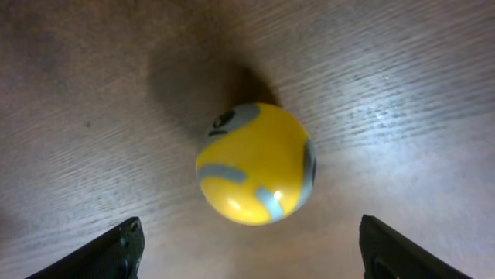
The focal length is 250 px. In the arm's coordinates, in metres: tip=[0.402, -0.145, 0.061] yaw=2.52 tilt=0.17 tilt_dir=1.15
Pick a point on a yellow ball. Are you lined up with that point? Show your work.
Yellow ball: pixel (254, 162)
Going straight down, the gripper lands at: (244, 209)
Gap right in the picture ≈ 0.004 m
Gap up in the picture ≈ 0.019 m
Picture right, in the arm's axes = (cos(yaw), sin(yaw)) = (cos(2.52), sin(2.52)) = (-0.813, 0.582)
Picture up, in the arm's axes = (-sin(yaw), cos(yaw)) = (-0.582, -0.813)
Move = gap right * picture right + gap up * picture up = 0.004 * (-0.813, 0.582) + 0.019 * (-0.582, -0.813) = (-0.014, -0.013) m
New position = tip + move = (0.402, -0.145) + (-0.014, -0.013) = (0.388, -0.158) m
Distance to move = sqrt((-0.014)^2 + (-0.013)^2) = 0.019 m
Lined up (within 0.02 m)? 0.019 < 0.02, so yes
